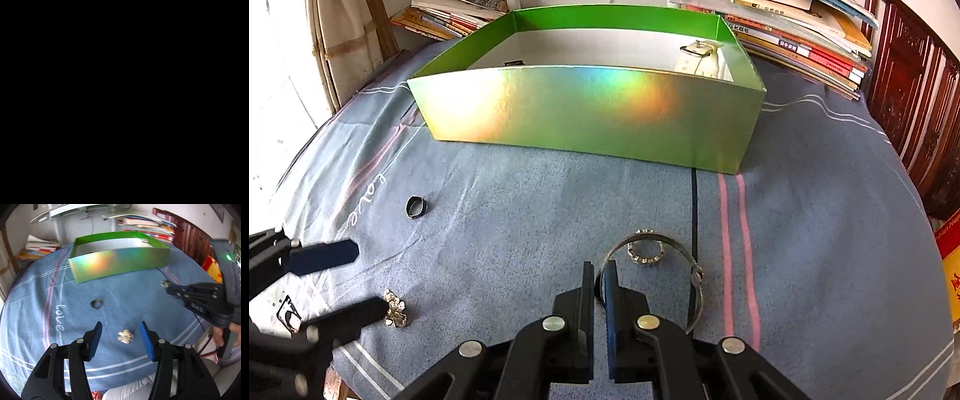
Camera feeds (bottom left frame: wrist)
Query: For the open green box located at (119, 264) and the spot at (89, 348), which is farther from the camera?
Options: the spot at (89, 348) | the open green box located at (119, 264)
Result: the open green box located at (119, 264)
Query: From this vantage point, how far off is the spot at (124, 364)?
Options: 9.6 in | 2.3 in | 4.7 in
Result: 4.7 in
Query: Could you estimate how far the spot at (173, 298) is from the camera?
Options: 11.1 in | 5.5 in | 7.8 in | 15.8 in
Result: 7.8 in
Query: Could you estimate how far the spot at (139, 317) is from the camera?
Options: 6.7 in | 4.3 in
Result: 6.7 in
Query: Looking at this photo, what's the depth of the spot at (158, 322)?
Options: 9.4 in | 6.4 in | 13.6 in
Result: 6.4 in
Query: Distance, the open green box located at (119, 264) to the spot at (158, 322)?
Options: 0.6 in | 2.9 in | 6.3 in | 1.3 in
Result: 6.3 in
